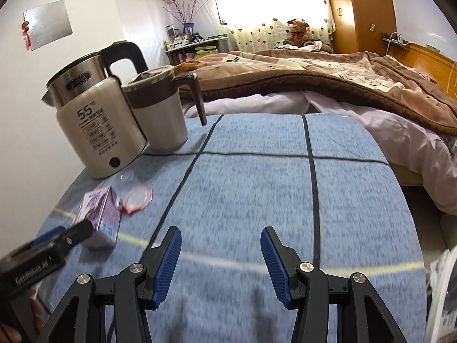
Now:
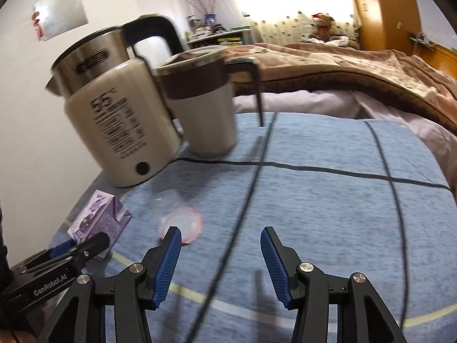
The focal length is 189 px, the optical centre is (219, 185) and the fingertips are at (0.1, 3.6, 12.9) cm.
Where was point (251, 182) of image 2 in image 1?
[190, 165]
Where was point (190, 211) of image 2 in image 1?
[145, 189]
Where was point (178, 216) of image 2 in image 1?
[135, 193]
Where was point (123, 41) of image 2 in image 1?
[100, 64]
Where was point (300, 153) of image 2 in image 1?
[232, 143]
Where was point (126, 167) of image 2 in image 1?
[103, 162]
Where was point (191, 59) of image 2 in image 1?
[148, 78]
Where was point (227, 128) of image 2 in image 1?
[176, 128]
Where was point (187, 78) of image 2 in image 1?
[145, 93]
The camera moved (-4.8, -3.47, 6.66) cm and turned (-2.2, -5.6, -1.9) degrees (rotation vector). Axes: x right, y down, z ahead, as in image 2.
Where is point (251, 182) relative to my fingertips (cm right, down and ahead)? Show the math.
Match in image 1: (190, 165)
Lens distortion: small
With the camera's turn undone = (190, 165) rotated by (2.2, 5.6, 1.9) degrees = (209, 157)
Parallax in x = 209 - 251 = -42 px
Pixels from centre = 209 - 219 = -10 px
Depth = (focal length · move right - pixels from centre · move ahead) / parallax = (189 · (-4.8) - (-10) · 6.66) / (-42) = (-907.2 - (-66.6)) / (-42) = -840.6 / (-42) = 20.0 cm
Right of the camera = (x - centre x) · depth / focal length = (251 - 219) · 20.0 / 189 = 3.4 cm
Down from the camera = (y - centre y) · depth / focal length = (182 - 185) · 20.0 / 189 = -0.3 cm
Offset = (right, down, depth) - fingertips = (3.4, -0.3, 20.0) - (0.1, 3.6, 12.9) = (3.3, -3.9, 7.1) cm
If I closed now, would that point be between the fingertips? no
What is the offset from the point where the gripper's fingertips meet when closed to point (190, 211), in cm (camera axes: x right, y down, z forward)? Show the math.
Match in image 1: (145, 189)
Lens distortion: small
With the camera's turn undone = (145, 189) rotated by (2.2, 5.6, 1.9) degrees = (166, 180)
Parallax in y = 180 - 211 = -31 px
Pixels from centre = 180 - 185 = -5 px
Depth = (focal length · move down - pixels from centre · move ahead) / parallax = (189 · (-3.47) - (-5) · 6.66) / (-31) = (-655.83 - (-33.3)) / (-31) = -622.53 / (-31) = 20.1 cm
Right of the camera = (x - centre x) · depth / focal length = (190 - 219) · 20.1 / 189 = -3.1 cm
Down from the camera = (y - centre y) · depth / focal length = (211 - 185) · 20.1 / 189 = 2.8 cm
Offset = (right, down, depth) - fingertips = (-3.1, 2.8, 20.1) - (0.1, 3.6, 12.9) = (-3.2, -0.8, 7.2) cm
If I closed now, would that point be between the fingertips? no
